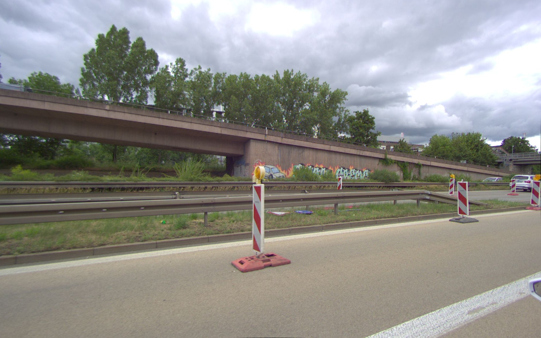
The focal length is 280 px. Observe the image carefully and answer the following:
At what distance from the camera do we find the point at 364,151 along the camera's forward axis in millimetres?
38442

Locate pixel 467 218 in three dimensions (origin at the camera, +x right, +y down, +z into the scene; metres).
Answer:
(6.23, 1.46, 8.84)

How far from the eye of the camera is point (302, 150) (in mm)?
34452

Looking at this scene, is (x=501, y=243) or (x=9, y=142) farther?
(x=9, y=142)

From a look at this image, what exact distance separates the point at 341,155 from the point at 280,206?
30072mm

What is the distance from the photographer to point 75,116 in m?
25.7

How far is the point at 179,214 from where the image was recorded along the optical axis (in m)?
6.83

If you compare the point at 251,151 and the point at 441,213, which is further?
the point at 251,151

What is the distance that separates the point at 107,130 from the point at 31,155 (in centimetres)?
2050

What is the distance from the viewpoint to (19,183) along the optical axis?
13.0m

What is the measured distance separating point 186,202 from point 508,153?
328 feet

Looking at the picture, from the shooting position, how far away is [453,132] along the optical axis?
245 feet

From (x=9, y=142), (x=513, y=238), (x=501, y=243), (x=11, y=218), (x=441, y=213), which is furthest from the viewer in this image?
(x=9, y=142)

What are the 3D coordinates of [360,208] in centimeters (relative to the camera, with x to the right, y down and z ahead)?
(291, 119, 916)

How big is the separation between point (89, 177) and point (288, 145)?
22524 millimetres

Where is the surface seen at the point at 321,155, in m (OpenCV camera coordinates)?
(6.35, -1.89, 35.72)

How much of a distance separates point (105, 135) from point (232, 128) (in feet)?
40.9

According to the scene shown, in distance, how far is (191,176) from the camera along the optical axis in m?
17.0

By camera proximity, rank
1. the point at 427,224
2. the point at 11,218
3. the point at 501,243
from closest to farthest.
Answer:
the point at 11,218 → the point at 501,243 → the point at 427,224

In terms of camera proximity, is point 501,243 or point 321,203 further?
point 321,203

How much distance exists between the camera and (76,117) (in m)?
26.1

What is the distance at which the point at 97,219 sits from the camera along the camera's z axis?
6.11m

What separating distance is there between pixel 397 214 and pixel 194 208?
6.31 m
